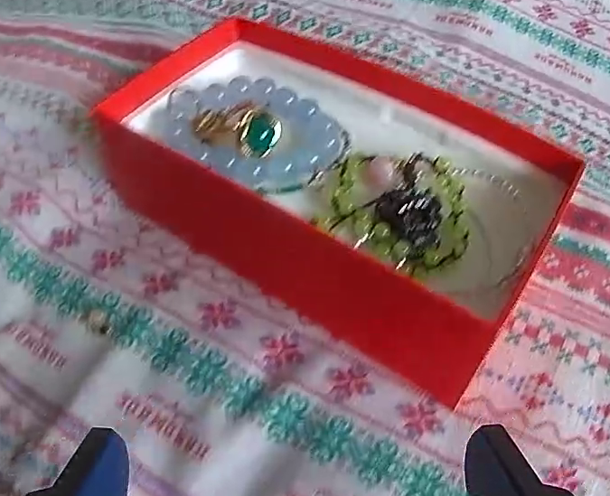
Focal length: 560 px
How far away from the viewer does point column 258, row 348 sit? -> 202 mm
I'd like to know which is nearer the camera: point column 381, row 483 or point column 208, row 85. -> point column 381, row 483
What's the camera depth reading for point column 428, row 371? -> 183 mm
